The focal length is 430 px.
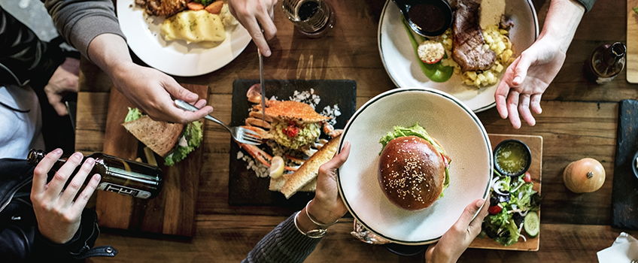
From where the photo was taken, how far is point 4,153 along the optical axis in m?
2.17

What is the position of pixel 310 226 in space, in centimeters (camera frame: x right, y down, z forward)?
(-4, 40, 184)

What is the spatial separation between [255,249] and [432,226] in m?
0.78

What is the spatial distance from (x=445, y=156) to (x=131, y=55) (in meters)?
1.62

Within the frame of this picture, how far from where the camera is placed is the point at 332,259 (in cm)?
213

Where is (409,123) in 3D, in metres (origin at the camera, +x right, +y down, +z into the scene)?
(0.38, -0.03, 1.82)

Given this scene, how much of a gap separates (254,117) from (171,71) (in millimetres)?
473

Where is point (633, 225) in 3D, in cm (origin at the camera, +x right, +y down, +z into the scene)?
(146, 43, 201)

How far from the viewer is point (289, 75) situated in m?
2.18

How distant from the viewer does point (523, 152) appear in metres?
2.00

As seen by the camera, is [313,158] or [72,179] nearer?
[72,179]

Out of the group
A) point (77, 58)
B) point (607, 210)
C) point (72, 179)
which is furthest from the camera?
point (77, 58)

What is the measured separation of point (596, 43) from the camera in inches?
81.0

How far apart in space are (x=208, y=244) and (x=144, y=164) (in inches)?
20.2

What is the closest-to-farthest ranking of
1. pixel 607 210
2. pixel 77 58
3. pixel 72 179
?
pixel 72 179
pixel 607 210
pixel 77 58

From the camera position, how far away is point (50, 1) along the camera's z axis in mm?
1983

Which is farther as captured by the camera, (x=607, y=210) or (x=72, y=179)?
(x=607, y=210)

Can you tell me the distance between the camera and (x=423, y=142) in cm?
168

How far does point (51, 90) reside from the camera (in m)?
2.51

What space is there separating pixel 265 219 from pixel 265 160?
0.98ft

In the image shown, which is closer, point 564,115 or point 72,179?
point 72,179

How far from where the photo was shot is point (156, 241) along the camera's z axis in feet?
7.27

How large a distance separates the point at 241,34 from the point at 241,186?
2.48 feet
